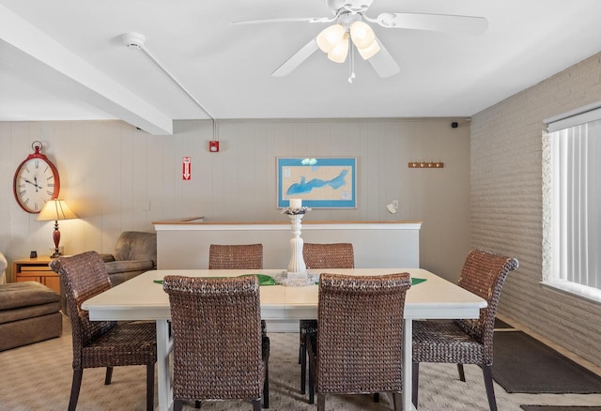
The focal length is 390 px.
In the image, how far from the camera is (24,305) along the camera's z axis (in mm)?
3467

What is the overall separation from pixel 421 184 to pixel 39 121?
5044mm

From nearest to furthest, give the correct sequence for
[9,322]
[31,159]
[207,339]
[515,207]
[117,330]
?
1. [207,339]
2. [117,330]
3. [9,322]
4. [515,207]
5. [31,159]

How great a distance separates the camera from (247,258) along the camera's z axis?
311cm

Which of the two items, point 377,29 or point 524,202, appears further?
point 524,202

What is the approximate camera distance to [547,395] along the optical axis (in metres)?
2.49

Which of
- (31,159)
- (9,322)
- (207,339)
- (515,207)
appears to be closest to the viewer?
(207,339)

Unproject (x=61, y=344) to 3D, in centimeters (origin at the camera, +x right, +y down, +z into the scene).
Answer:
(-213, 124, 351)

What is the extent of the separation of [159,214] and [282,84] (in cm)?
260

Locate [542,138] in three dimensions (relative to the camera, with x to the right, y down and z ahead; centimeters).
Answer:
(220, -61, 358)

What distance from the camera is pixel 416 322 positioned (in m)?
2.50

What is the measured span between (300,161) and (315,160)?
196 mm

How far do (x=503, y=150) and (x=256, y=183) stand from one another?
2934mm

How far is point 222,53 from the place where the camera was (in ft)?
9.51

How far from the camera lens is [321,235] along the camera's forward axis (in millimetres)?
4004

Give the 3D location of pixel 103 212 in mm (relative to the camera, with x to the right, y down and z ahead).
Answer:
(-2593, 93, 5195)

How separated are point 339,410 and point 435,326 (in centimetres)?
77

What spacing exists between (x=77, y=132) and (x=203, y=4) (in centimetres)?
383

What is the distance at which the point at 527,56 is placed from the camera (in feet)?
9.78

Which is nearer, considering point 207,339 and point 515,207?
point 207,339

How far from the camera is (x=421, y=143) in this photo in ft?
16.8

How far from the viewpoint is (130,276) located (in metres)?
4.08
